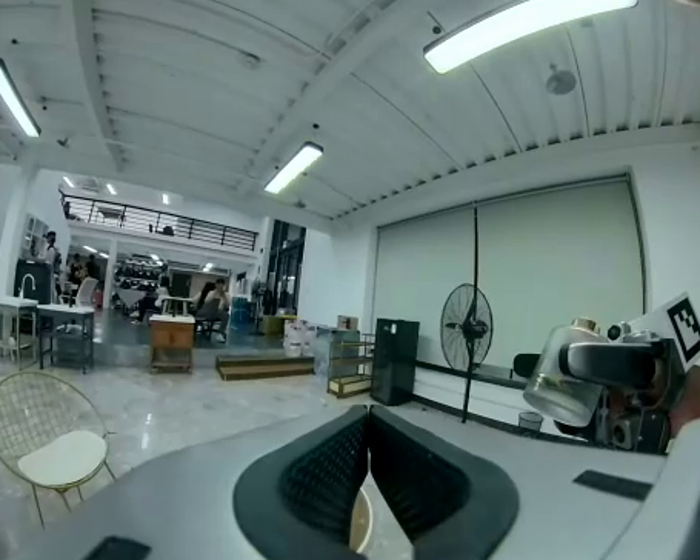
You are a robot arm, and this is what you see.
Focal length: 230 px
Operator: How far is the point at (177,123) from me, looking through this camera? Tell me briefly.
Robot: 1.96 m or so.
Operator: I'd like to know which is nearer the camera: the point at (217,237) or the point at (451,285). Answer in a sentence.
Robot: The point at (451,285) is closer.
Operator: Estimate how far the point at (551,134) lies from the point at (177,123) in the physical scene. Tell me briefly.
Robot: About 3.79 m, straight-line.
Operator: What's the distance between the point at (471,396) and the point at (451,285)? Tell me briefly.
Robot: Straight line: 1.35 m.
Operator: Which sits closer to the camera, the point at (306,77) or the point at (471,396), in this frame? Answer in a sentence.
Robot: The point at (306,77) is nearer the lens.
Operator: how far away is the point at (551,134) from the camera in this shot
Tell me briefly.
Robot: Somewhere near 1.55 m.
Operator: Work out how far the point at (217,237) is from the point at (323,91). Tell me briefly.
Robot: ~7.09 m
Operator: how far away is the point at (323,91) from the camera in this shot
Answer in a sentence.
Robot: The camera is 1.52 m from the point at (323,91).
